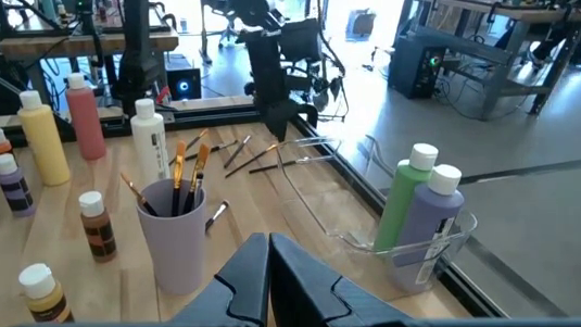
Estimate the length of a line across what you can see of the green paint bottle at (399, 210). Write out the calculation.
Actual size ≈ 13.9 cm
Endpoints: (387, 249), (422, 144)
Size in the image = √((422 − 387)² + (249 − 144)²) = 111 px
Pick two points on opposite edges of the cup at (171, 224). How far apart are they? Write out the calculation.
Actual size ≈ 14.1 cm
Endpoints: (171, 179), (171, 293)
Size in the image = 293 − 179 = 114 px
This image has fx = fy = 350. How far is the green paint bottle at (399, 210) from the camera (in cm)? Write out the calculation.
Distance from the camera = focal length × actual size ÷ size in the image = 350 × 13.9 ÷ 111 = 43.8 cm
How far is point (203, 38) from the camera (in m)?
4.312
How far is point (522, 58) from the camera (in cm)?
286.1
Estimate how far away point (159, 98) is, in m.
0.845
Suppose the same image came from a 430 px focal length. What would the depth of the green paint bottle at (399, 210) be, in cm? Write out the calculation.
Distance from the camera = focal length × actual size ÷ size in the image = 430 × 13.9 ÷ 111 = 53.8 cm
